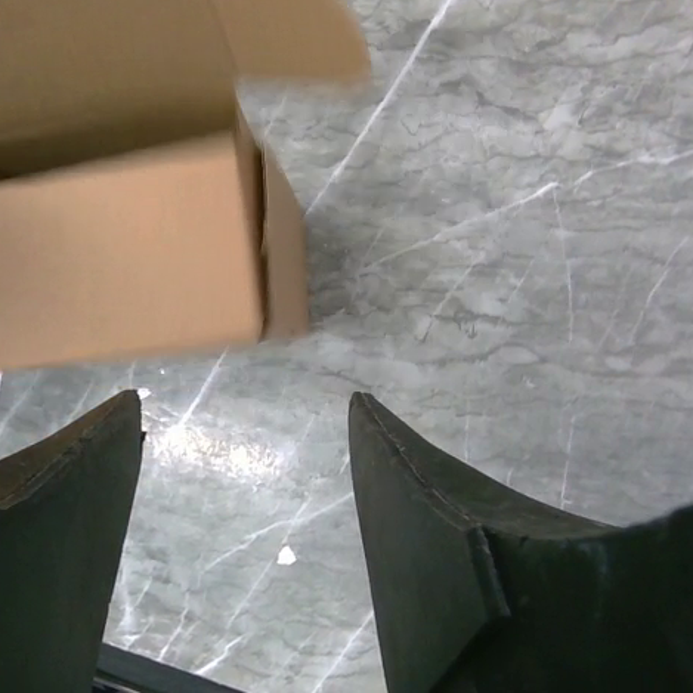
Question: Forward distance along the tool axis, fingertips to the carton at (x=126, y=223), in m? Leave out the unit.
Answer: 0.061

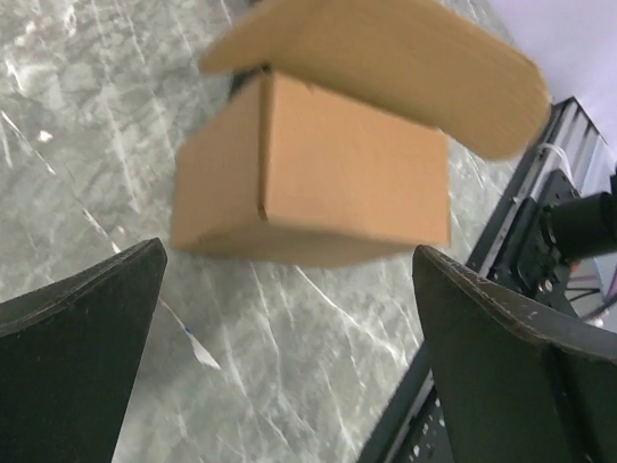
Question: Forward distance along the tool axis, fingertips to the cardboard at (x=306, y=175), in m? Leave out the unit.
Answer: 0.041

